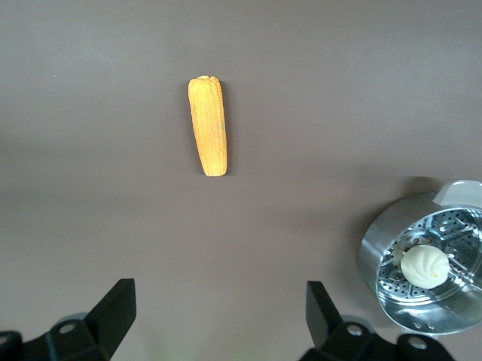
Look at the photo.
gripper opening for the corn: 48 mm
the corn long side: 153 mm
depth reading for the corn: 428 mm
